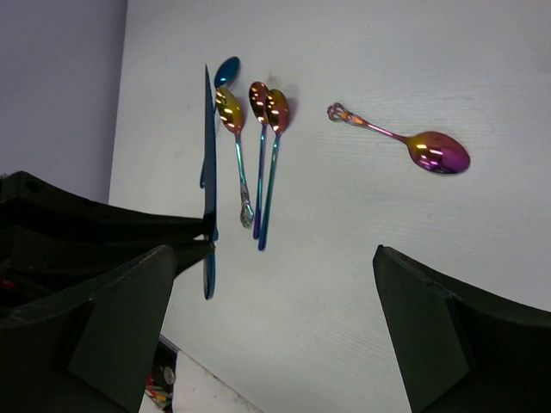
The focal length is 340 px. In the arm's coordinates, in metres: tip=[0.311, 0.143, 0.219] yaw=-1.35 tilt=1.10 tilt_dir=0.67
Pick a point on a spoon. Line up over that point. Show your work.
Spoon: pixel (228, 107)
Spot straight below the gripper: (430, 240)
Offset right in the image ≈ -0.252 m
Offset up in the image ≈ 0.185 m
Image right, in the arm's axes = (cos(yaw), sin(yaw)) = (cos(-1.35), sin(-1.35)) = (0.219, -0.976)
Image up, in the arm's axes = (-sin(yaw), cos(yaw)) = (0.976, 0.219)
Move = offset right * image right + offset up * image up = -0.252 * (0.219, -0.976) + 0.185 * (0.976, 0.219) = (0.125, 0.286) m
Goal = tip + move = (0.311, 0.143) + (0.125, 0.286) = (0.436, 0.429) m
Distance to move = sqrt(0.125^2 + 0.286^2) = 0.312 m
Lined up before the move (within 0.02 m)? 0.312 >= 0.02, so no
